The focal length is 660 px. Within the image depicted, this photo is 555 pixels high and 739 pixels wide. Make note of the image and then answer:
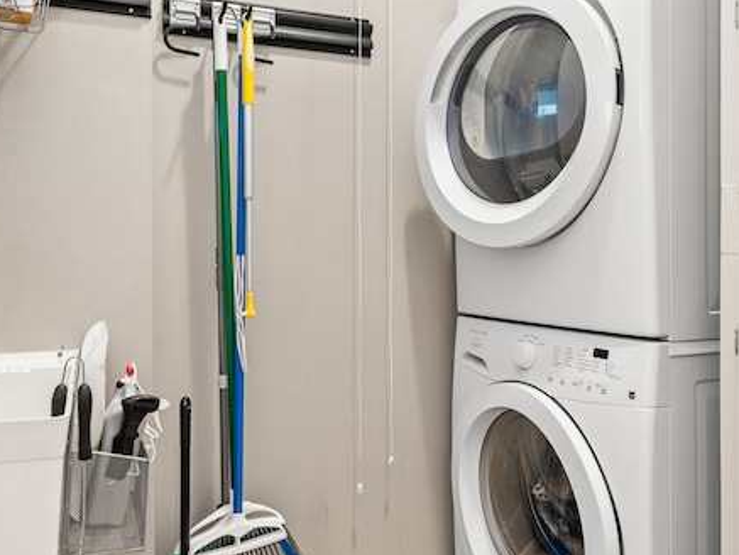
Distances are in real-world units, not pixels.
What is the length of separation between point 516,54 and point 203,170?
748mm

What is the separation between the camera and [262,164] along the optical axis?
1.58m

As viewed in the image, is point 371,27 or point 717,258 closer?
point 717,258

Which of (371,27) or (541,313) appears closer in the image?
(541,313)

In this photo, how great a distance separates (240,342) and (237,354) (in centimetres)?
3

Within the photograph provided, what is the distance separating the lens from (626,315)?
3.77 feet

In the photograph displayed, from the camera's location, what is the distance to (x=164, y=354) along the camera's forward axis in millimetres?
1508

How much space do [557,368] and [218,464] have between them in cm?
81

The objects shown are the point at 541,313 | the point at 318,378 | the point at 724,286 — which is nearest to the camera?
the point at 724,286

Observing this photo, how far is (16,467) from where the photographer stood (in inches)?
38.1

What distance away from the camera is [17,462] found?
97 centimetres

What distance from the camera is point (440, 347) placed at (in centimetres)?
176

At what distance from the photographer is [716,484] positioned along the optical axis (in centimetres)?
117

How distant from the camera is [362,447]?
1.69 metres

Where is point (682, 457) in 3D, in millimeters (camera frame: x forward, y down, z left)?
(1130, 307, -534)

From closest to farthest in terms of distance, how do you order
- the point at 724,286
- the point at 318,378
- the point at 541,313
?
the point at 724,286 < the point at 541,313 < the point at 318,378

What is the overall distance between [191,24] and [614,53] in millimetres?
913

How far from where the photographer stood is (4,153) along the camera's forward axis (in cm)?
132

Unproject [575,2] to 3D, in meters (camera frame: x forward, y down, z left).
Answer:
(1.17, -0.50, -0.37)

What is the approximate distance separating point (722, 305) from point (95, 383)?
1.08 m

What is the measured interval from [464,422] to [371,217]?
55 centimetres

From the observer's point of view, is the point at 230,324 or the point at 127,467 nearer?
the point at 127,467

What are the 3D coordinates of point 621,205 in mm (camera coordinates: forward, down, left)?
(1147, -127, -444)
